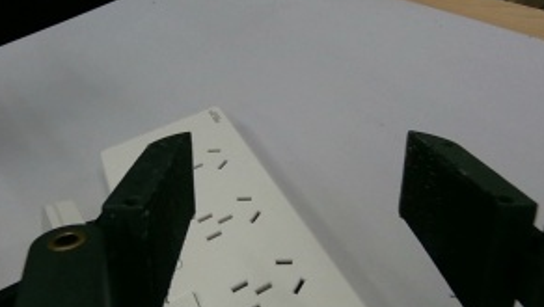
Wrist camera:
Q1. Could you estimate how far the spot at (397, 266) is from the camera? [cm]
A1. Looks like 20.9 centimetres.

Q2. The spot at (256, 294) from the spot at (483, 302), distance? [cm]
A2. The distance is about 11.9 centimetres.

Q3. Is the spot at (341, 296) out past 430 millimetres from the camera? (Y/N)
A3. N

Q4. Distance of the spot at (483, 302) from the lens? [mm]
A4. It's 76 millimetres away.

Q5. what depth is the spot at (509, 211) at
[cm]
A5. About 7.0 centimetres from the camera.

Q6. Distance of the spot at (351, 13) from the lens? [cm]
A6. Estimated at 40.3 centimetres.

